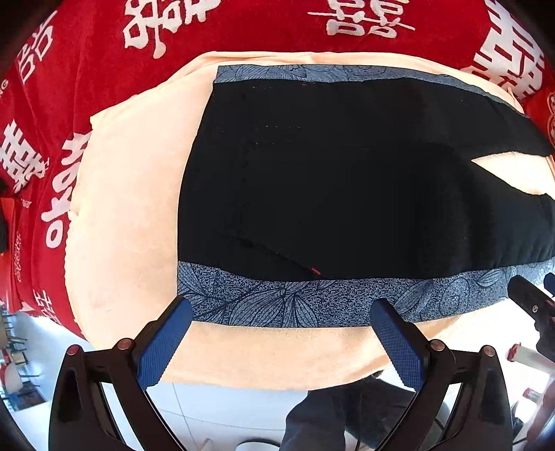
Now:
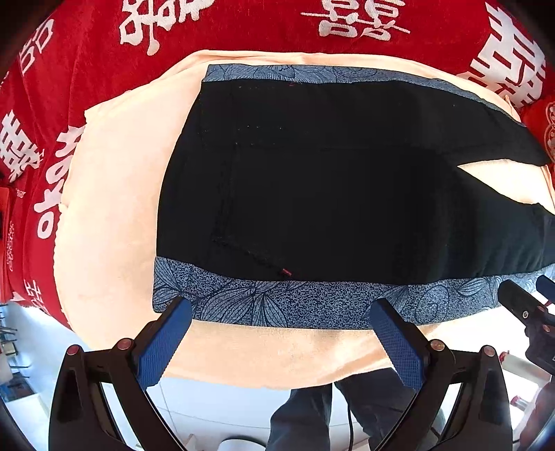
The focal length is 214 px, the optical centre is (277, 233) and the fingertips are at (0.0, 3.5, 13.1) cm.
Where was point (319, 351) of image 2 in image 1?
[346, 349]
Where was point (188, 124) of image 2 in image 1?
[202, 126]
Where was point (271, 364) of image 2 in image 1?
[296, 365]
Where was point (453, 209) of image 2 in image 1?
[467, 203]
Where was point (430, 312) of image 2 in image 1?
[453, 304]
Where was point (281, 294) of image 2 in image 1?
[312, 294]
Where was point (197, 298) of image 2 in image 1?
[225, 303]
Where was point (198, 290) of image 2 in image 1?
[225, 294]
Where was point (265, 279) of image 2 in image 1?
[294, 279]
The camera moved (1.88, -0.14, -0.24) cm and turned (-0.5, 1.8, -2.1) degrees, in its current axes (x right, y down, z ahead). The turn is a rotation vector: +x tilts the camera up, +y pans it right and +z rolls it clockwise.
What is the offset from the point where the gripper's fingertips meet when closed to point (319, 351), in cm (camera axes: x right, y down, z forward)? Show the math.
Match in image 1: (346, 349)
Lens distortion: too large to triangulate
Estimated depth ≈ 19.6 cm
Right of the camera ≈ 4.4 cm
Down from the camera ≈ 12.3 cm
From the fingertips = (right, down, depth) - fingertips = (4.4, 12.3, 19.6) - (0.0, 3.5, 13.1) = (4.4, 8.8, 6.5) cm
If I closed now, would that point be between the fingertips? no
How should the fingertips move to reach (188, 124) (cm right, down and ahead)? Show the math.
Match in image 1: (202, 126)
Lens distortion: too large to triangulate
Estimated depth ≈ 22.9 cm
Right of the camera ≈ -11.3 cm
Down from the camera ≈ -13.8 cm
From the fingertips = (right, down, depth) - fingertips = (-11.3, -13.8, 22.9) - (0.0, 3.5, 13.1) = (-11.3, -17.3, 9.8) cm
If I closed now, would that point be between the fingertips? no
